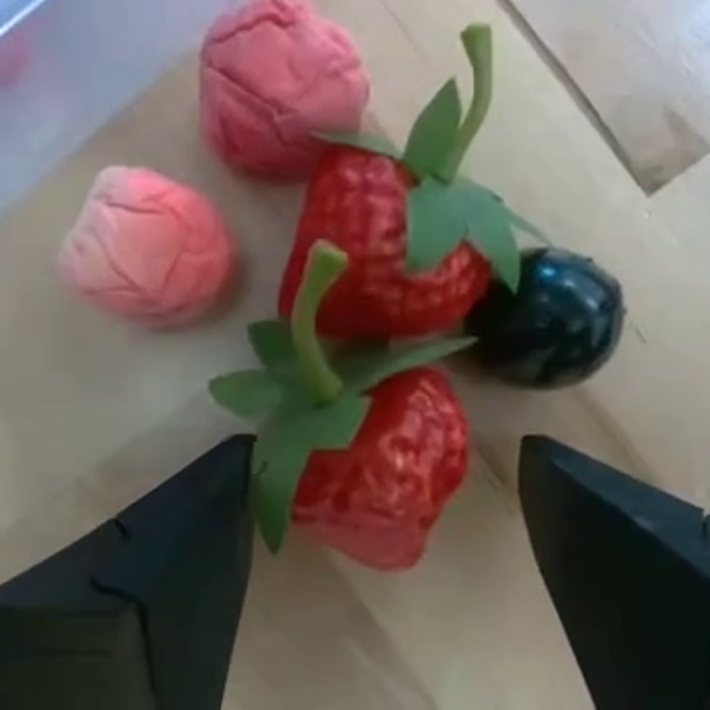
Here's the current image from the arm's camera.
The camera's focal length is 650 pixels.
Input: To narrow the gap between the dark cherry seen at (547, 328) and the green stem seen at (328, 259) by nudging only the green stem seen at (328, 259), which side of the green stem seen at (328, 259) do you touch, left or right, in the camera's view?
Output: left
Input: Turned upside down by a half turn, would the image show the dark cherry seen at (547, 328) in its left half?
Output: yes
